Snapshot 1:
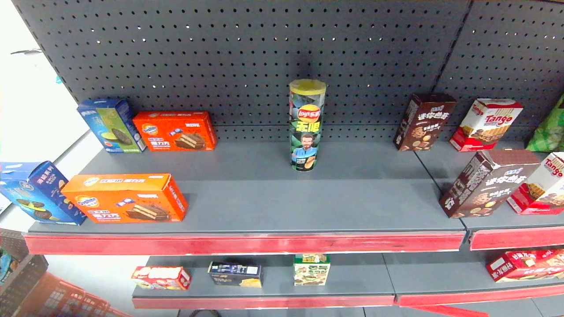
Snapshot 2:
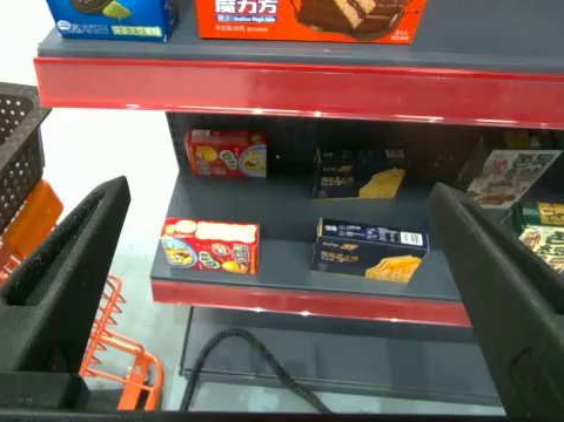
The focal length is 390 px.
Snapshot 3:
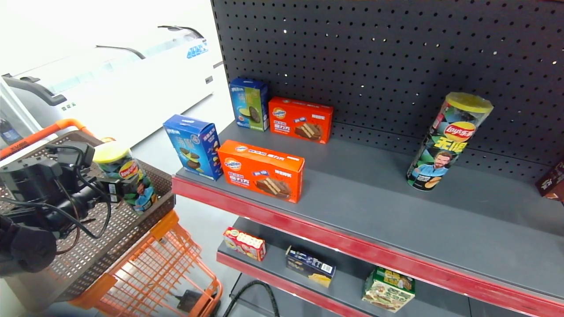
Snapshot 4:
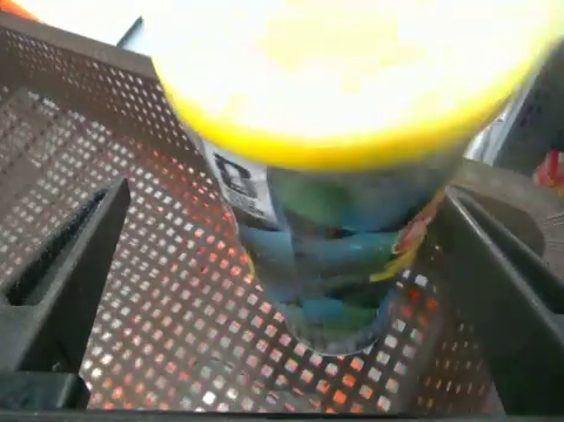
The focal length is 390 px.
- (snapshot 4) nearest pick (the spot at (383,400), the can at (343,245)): The can at (343,245).
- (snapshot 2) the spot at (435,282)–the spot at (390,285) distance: 3.0 inches.
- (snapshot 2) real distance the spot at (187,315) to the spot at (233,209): 17.4 inches.
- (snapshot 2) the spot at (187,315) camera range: 40.6 inches.
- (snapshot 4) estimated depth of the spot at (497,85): 2.6 inches.
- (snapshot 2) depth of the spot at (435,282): 26.6 inches.
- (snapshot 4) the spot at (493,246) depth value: 3.9 inches.
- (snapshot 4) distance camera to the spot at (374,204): 3.3 inches.
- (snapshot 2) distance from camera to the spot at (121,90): 12.1 inches.
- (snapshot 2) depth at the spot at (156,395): 34.6 inches.
